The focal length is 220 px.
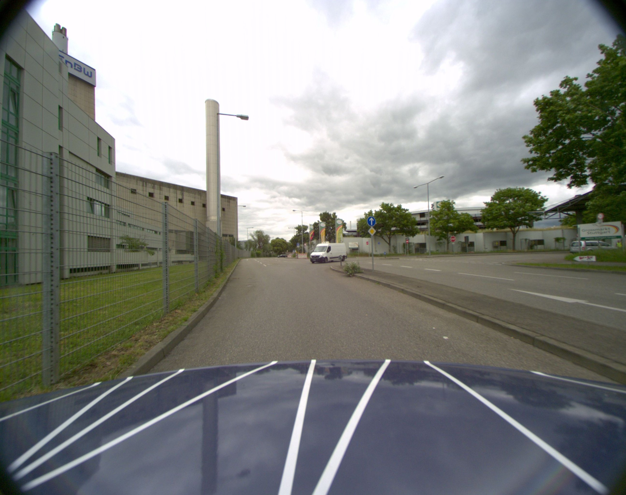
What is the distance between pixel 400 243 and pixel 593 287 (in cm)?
3996

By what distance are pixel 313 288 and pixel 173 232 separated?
18.8 feet

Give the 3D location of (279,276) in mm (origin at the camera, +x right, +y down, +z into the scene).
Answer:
(-2301, 1742, 14407)

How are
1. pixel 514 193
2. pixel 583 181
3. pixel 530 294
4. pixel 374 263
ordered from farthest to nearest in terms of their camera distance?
pixel 514 193 > pixel 374 263 > pixel 583 181 > pixel 530 294

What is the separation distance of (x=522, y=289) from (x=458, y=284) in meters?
2.04

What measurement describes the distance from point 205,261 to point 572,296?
12574 millimetres

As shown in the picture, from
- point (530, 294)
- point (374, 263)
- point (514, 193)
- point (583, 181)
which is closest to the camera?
point (530, 294)

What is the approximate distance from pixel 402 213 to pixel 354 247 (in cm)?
1170

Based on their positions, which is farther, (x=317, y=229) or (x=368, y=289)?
(x=317, y=229)

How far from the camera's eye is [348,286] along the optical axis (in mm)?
9683

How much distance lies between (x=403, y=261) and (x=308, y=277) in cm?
1694

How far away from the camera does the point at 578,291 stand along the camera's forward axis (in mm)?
7241

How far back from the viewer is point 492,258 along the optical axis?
28519 millimetres

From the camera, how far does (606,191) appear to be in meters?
21.6

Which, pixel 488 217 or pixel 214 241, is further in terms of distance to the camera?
pixel 488 217

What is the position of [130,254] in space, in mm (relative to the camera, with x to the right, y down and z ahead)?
(-3076, 68, 3672)

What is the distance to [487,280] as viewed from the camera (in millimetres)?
10292

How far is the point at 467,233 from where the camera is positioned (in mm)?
48095

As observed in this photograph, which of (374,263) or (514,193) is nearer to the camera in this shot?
(374,263)

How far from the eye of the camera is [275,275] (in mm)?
15304

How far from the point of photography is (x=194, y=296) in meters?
7.32

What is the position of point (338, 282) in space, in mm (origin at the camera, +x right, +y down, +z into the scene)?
(1242, 1644, 11261)

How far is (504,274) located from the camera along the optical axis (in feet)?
40.4
